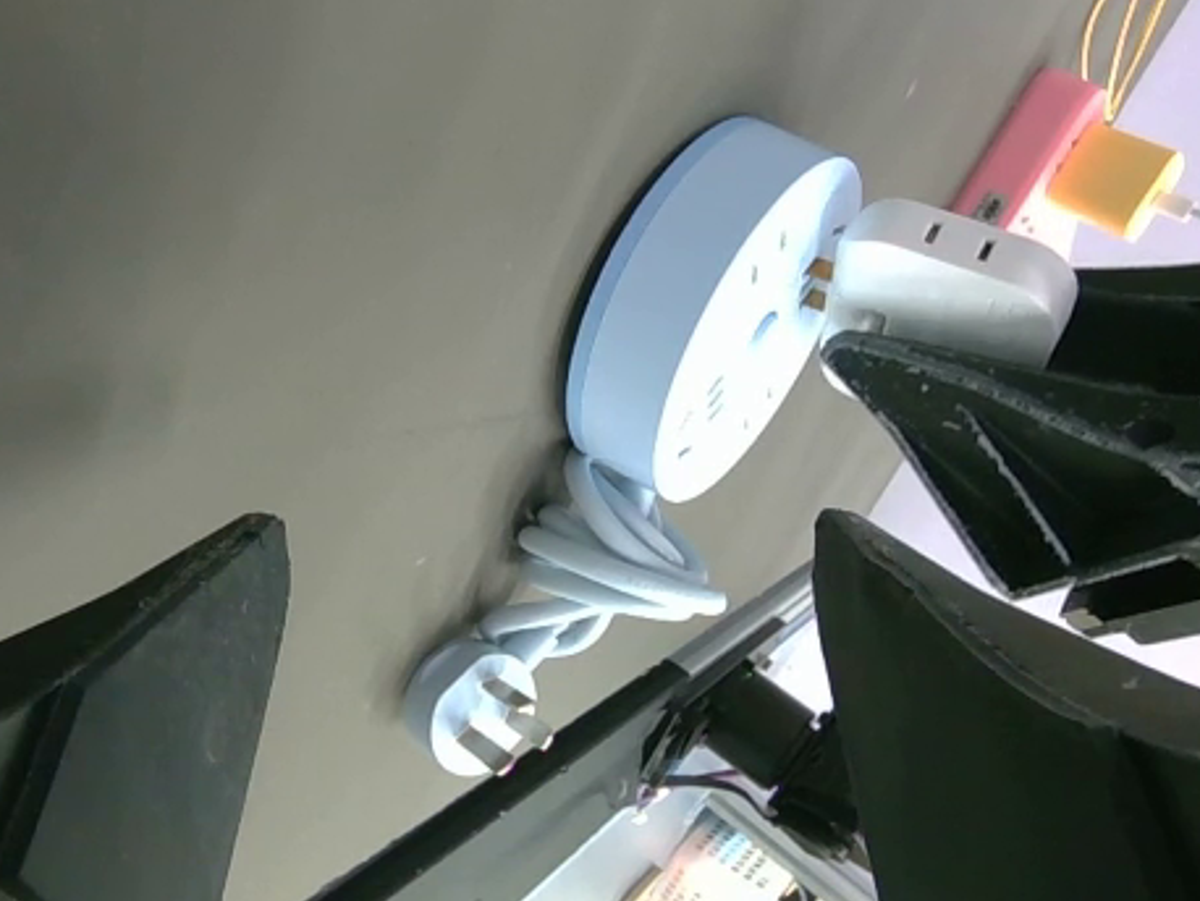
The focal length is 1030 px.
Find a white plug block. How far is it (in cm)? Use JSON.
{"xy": [926, 273], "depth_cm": 24.0}
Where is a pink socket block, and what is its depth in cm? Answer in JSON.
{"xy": [1059, 103], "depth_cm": 48.1}
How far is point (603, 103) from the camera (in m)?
0.206
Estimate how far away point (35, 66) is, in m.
0.113
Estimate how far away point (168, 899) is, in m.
0.104
